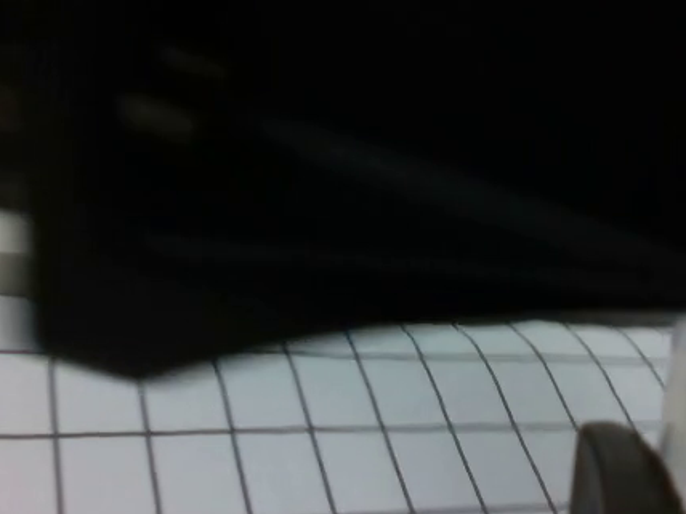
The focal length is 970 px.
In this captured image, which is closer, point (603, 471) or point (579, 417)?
point (603, 471)

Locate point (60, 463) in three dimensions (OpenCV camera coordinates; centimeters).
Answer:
(-11.5, 8.4, 40.0)

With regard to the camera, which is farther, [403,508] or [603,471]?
[403,508]

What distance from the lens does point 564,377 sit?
1.760 feet

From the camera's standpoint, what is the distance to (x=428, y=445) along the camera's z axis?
0.468 m

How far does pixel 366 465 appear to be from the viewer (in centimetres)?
44.7

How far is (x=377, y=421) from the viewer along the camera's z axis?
46.8 cm

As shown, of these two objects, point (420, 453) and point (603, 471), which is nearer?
point (603, 471)

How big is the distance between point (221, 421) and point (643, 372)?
257 mm

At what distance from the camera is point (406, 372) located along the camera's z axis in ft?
1.640

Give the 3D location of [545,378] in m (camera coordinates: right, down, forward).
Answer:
(0.110, 0.066, 0.530)

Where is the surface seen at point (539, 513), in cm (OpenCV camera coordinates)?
(9.2, 12.0, 45.9)

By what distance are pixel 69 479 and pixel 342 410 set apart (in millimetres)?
132

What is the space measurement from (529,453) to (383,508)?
92mm

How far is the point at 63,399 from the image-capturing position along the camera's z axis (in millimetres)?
424

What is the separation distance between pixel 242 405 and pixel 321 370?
0.049m

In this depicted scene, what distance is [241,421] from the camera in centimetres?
44.3

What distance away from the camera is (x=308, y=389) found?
470 millimetres

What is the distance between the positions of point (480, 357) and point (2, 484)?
253 mm

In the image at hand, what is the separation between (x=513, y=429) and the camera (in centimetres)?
49.3

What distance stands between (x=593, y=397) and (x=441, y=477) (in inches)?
4.77
